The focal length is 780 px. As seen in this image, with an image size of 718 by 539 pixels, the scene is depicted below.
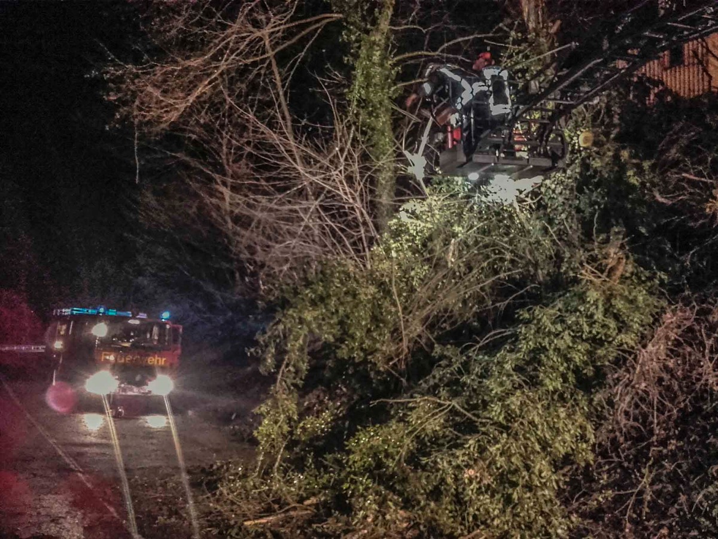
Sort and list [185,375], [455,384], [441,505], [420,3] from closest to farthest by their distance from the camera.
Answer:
[441,505], [455,384], [420,3], [185,375]

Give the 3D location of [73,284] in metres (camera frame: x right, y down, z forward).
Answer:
(-10.50, 0.55, 28.88)

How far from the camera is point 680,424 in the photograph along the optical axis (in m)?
8.15

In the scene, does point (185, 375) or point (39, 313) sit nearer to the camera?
point (185, 375)

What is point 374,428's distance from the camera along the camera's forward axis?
30.8ft

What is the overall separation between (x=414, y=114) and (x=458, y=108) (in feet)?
11.0

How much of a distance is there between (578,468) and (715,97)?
665cm

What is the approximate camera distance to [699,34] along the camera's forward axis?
6.81 meters

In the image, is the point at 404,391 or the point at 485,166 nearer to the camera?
the point at 485,166

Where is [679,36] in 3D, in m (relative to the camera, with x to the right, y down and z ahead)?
(3.00, -2.18, 7.34)

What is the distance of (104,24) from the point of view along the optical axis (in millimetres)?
16500

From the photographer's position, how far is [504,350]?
9.09 meters

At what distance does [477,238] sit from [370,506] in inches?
174

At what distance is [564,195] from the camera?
10688mm

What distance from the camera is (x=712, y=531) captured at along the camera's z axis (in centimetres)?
704

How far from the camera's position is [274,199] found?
41.9 feet

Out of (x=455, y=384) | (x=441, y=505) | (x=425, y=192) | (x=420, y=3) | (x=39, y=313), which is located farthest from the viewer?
(x=39, y=313)

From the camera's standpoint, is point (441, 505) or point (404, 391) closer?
point (441, 505)

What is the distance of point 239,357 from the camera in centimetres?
2347

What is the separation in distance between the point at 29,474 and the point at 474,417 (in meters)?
5.77

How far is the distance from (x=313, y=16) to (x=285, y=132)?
2428 mm

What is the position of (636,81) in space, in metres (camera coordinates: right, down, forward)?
(4.21, -2.85, 11.91)

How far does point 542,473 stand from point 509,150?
3529 millimetres
